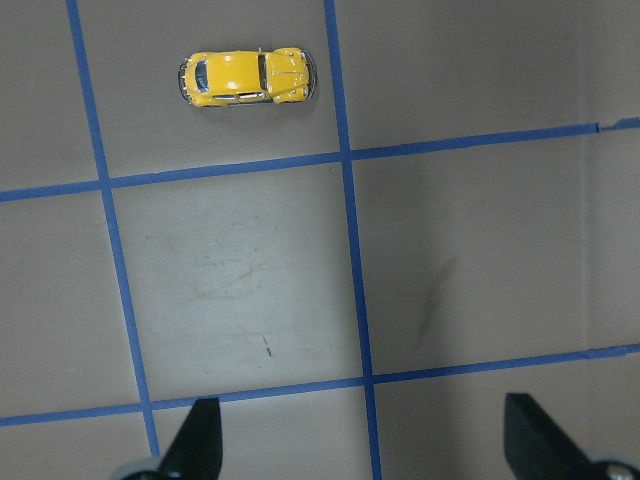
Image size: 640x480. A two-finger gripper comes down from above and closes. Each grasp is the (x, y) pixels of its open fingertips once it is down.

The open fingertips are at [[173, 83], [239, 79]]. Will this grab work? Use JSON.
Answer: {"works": false, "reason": "finger_hits_object"}

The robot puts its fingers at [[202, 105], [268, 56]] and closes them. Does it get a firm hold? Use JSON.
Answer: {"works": false, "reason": "too_narrow"}

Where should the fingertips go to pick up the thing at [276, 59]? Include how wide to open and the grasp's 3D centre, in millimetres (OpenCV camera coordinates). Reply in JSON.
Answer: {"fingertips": [[243, 43], [249, 115]], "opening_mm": 65, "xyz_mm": [-77, -151, 438]}

